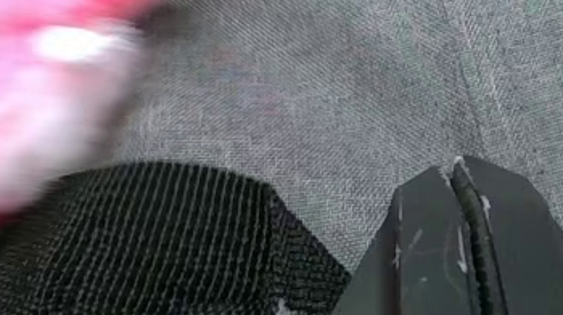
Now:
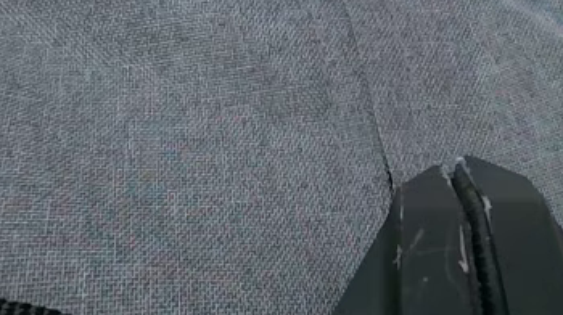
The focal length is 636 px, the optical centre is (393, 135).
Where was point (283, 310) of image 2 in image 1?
hidden
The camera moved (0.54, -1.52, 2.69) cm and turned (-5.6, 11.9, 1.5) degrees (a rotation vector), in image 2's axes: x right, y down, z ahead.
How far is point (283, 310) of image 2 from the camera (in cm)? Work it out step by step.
In image 1: hidden, so can't triangulate
Estimated depth ≈ 8.4 cm
